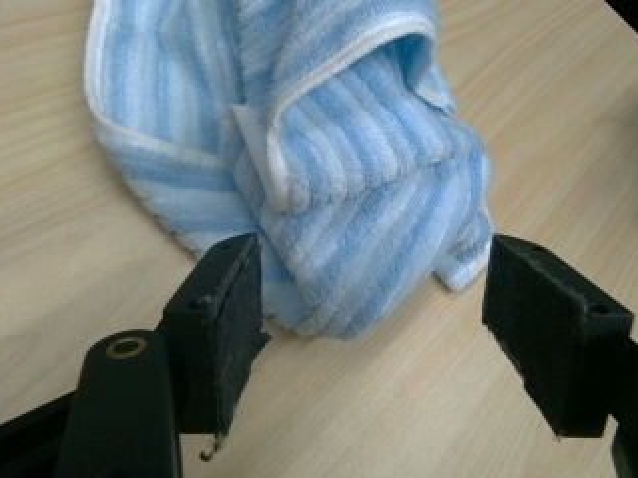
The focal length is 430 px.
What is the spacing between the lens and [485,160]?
17.2 cm

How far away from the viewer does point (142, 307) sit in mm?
157

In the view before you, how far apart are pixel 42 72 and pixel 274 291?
131mm

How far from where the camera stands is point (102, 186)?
0.557 feet

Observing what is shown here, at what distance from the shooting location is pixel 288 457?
0.152 m

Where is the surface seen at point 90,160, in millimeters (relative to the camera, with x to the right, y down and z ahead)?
(-89, -31, 172)

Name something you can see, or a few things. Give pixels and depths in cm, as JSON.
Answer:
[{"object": "crumpled blue-and-white striped towel", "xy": [333, 168], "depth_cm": 13.2}]

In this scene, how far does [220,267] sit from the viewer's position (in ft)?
0.278

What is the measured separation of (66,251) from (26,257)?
0.012m

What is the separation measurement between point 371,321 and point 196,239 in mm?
72

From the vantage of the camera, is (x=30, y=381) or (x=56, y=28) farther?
(x=56, y=28)

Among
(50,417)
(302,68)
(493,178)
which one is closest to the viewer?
(50,417)

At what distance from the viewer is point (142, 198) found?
0.165 metres

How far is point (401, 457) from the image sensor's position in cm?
16.3

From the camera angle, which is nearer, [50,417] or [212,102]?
[50,417]

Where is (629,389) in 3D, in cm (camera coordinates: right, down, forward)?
(4.9, 2.4, 6.5)

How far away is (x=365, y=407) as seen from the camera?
16.6 cm

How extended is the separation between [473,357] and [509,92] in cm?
17.6
